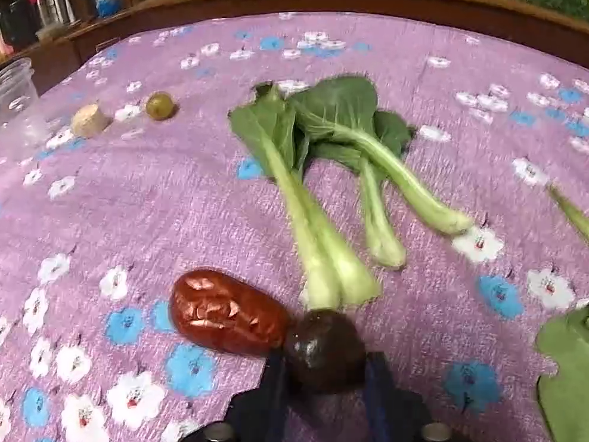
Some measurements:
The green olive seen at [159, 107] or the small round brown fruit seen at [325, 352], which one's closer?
the small round brown fruit
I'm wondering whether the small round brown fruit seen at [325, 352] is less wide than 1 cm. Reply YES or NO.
NO
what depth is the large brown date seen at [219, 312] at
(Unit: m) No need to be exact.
around 0.12 m
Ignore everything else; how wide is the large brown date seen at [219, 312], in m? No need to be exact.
around 0.03 m
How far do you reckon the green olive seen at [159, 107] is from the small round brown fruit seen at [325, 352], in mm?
around 243 mm
